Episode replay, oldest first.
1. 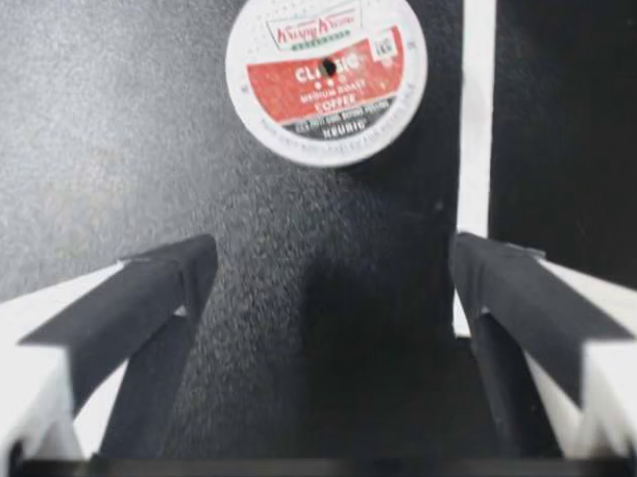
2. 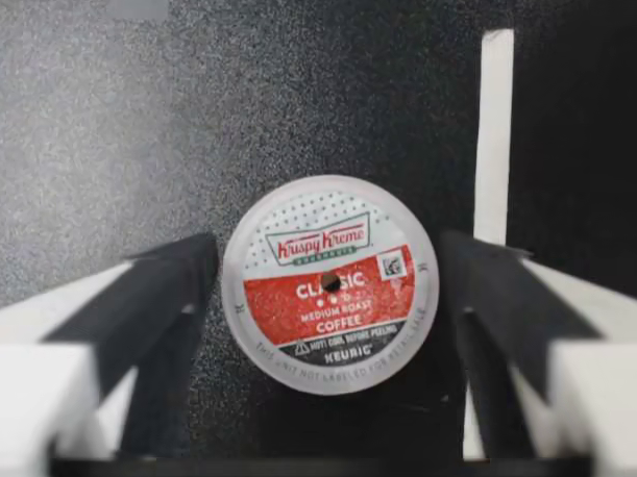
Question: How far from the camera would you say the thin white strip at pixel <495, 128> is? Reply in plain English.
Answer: 19.1 centimetres.

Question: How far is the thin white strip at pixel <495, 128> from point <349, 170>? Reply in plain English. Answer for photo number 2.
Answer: 4.4 centimetres or so.

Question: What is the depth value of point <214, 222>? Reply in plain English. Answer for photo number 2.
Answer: It's about 19.4 centimetres away.

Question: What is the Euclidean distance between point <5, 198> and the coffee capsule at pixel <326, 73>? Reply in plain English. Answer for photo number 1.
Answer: Close to 11.3 centimetres.

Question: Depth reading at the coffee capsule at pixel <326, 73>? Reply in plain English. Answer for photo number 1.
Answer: It's 17.3 centimetres away.

